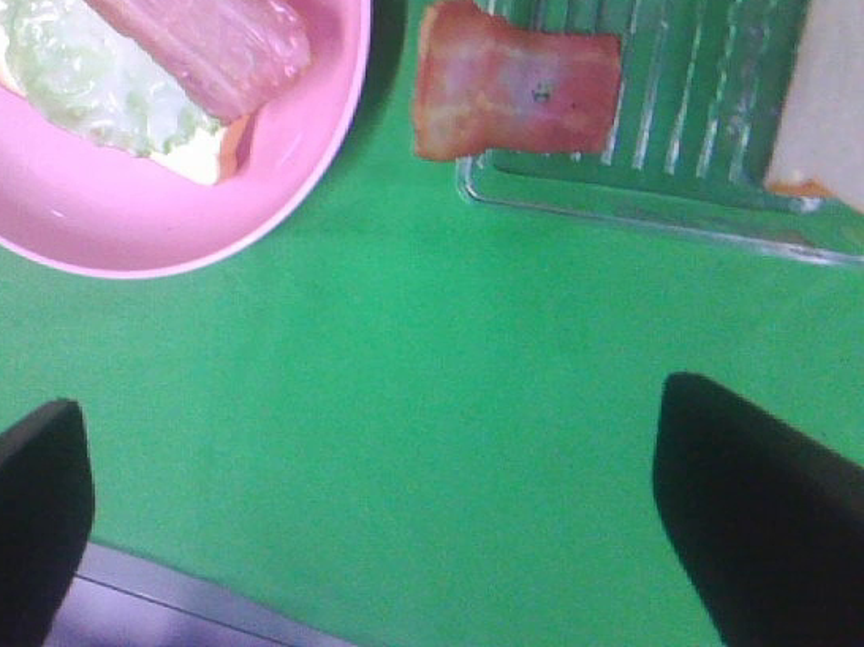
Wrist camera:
Input: How far are the pincers' tips from the plate at (75,204) in mm?
Output: approximately 253 millimeters
Input: How close are the fingertips to the pink-red meat strip at (233,41), distance-wise in mm?
Output: approximately 203 millimeters
